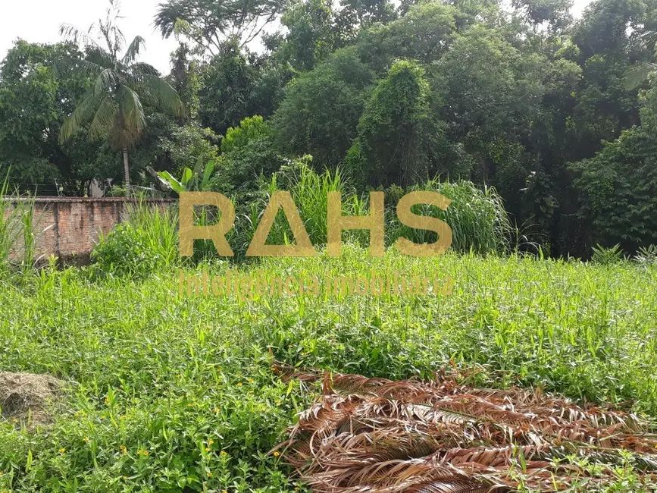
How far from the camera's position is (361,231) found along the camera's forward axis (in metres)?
7.44

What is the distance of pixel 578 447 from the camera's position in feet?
6.98

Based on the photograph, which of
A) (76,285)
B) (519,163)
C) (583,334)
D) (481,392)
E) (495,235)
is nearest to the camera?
(481,392)

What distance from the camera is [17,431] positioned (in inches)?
99.2

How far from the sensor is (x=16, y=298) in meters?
4.50

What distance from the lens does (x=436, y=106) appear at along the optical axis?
1195 cm

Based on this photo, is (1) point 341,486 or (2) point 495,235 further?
(2) point 495,235

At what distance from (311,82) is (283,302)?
9.58 meters

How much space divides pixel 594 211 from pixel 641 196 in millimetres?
1010

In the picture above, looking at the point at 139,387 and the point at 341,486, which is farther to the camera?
the point at 139,387

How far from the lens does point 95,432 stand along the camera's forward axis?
93.4 inches

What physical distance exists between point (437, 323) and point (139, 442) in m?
1.77

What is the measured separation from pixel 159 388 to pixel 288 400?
2.15 ft

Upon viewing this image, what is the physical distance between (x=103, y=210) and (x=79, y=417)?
22.7 ft

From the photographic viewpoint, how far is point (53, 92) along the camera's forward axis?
18.6 meters

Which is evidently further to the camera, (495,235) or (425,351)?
(495,235)

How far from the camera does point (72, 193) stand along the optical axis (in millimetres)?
21166

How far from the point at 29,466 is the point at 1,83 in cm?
1982

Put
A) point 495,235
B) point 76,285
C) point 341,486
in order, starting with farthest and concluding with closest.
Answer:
point 495,235 → point 76,285 → point 341,486

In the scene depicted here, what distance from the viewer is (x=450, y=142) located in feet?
40.1

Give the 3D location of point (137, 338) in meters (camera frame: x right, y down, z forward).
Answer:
(-1.09, 0.53, 3.35)

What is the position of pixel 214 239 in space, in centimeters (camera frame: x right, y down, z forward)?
(-149, -9, 767)

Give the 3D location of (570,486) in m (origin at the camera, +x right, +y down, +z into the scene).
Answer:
(0.77, 0.76, 1.90)
